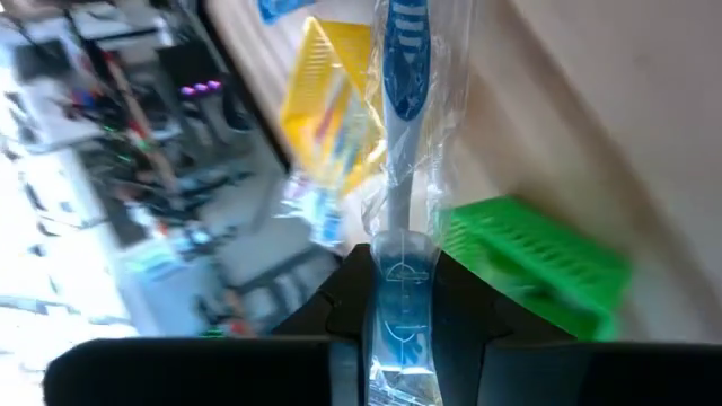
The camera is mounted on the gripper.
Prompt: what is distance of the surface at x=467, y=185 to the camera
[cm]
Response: 28.3

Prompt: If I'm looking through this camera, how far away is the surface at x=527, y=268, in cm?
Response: 22.2

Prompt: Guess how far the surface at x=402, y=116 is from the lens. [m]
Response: 0.091

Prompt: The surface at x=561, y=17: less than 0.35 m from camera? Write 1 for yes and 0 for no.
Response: 1

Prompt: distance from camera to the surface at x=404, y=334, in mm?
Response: 92

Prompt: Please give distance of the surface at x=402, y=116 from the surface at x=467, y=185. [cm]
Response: 20.5

